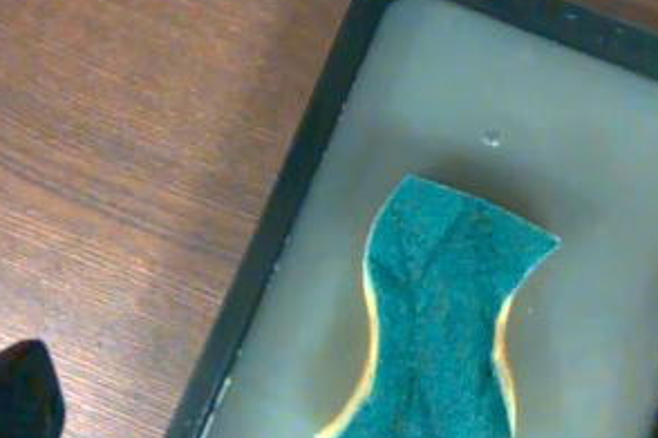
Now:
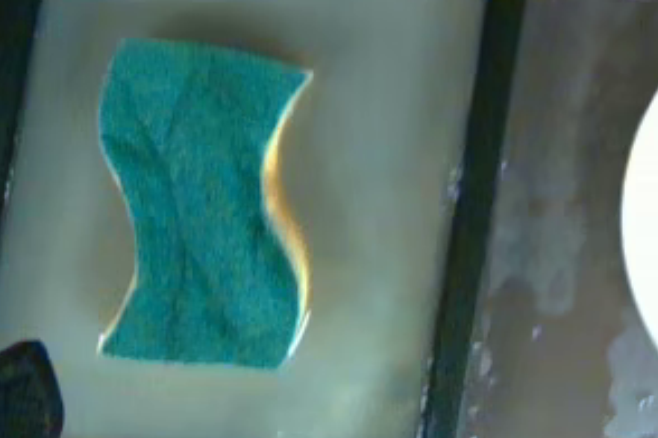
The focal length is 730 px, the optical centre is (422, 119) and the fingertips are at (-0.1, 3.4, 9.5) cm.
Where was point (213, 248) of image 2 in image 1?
[442, 383]
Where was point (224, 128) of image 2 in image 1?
[477, 275]
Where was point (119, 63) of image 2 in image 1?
[399, 195]
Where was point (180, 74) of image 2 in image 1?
[448, 217]
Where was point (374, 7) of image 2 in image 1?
[624, 191]
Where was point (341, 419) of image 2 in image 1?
out of view
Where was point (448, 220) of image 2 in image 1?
out of view
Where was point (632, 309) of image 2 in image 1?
out of view
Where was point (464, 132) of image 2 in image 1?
out of view
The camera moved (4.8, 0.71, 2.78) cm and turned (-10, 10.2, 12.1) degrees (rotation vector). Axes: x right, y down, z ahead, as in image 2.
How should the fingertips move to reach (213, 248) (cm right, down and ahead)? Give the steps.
Same point in image 1: (442, 383)
Lens distortion: small
Without the rotation = (442, 383) rotated by (10, -10.2, -12.1) degrees = (354, 252)
Disparity in x = 354 - 213 = 141 px
Pixels from centre = 354 - 422 = -68 px
Depth = (focal length · move right - pixels from centre · move ahead) / disparity = (730 · 4.8 - (-68) · 2.78) / 141 = (3504 - (-189.04)) / 141 = 3693.04 / 141 = 26.2 cm
Right of the camera = (x - centre x) · depth / focal length = (213 - 422) · 26.2 / 730 = -7.5 cm
Down from the camera = (y - centre y) · depth / focal length = (248 - 119) · 26.2 / 730 = 4.6 cm
From the fingertips = (right, down, depth) - fingertips = (-7.5, 4.6, 26.2) - (-0.1, 3.4, 9.5) = (-7.4, 1.2, 16.7) cm
Between the fingers? no
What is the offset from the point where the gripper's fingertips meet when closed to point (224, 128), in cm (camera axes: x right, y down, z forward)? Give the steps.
Same point in image 1: (477, 275)
Lens distortion: small
Without the rotation = (477, 275) rotated by (10, -10.2, -12.1) degrees = (365, 145)
Disparity in x = 365 - 224 = 141 px
Pixels from centre = 365 - 422 = -57 px
Depth = (focal length · move right - pixels from centre · move ahead) / disparity = (730 · 4.8 - (-57) · 2.78) / 141 = (3504 - (-158.46)) / 141 = 3662.46 / 141 = 26.0 cm
Right of the camera = (x - centre x) · depth / focal length = (224 - 422) · 26.0 / 730 = -7.1 cm
Down from the camera = (y - centre y) · depth / focal length = (128 - 119) · 26.0 / 730 = 0.3 cm
From the fingertips = (right, down, depth) - fingertips = (-7.1, 0.3, 26.0) - (-0.1, 3.4, 9.5) = (-7.0, -3.1, 16.5) cm
Between the fingers? no
